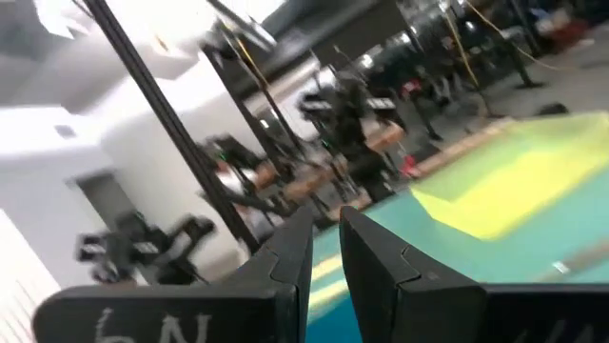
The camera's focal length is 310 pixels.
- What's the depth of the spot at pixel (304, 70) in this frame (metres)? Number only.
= 4.528
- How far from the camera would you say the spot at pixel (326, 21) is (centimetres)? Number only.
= 446.7
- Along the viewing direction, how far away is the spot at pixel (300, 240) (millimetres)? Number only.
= 77
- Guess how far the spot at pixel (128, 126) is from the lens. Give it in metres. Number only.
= 4.272
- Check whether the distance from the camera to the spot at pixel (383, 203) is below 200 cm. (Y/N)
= Y
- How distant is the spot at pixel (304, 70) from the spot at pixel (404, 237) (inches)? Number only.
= 167.6
